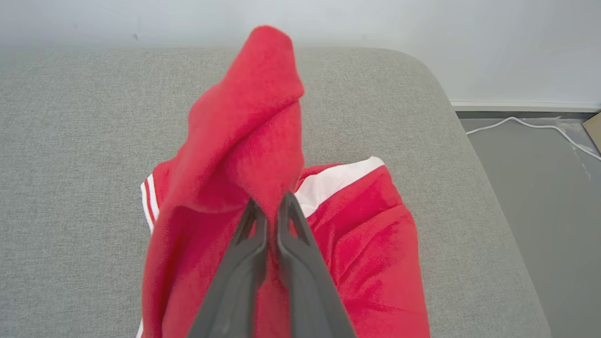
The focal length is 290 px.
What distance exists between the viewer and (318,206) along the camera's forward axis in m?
0.247

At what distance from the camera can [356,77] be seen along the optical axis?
38.7 centimetres

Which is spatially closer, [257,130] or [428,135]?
[257,130]

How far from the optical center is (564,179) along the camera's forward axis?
0.777 m

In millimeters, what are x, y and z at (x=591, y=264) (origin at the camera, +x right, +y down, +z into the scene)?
(665, 218, 678)

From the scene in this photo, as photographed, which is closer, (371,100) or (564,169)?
(371,100)

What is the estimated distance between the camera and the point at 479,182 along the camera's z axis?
34.3 cm

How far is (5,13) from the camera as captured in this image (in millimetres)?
393

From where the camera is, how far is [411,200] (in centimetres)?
31.0

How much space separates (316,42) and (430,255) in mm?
427

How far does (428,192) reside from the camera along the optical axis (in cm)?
32.1

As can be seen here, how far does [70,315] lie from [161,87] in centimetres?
23.2

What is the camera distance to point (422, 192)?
319 mm

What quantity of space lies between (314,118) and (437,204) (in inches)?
6.32

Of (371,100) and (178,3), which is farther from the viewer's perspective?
(178,3)

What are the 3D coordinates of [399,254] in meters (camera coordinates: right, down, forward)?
(0.080, 0.069, 0.243)

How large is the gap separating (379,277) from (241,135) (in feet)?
0.607

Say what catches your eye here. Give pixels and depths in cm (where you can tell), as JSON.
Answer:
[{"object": "white cable", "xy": [588, 152]}, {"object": "garment", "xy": [235, 135], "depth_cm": 9.6}]
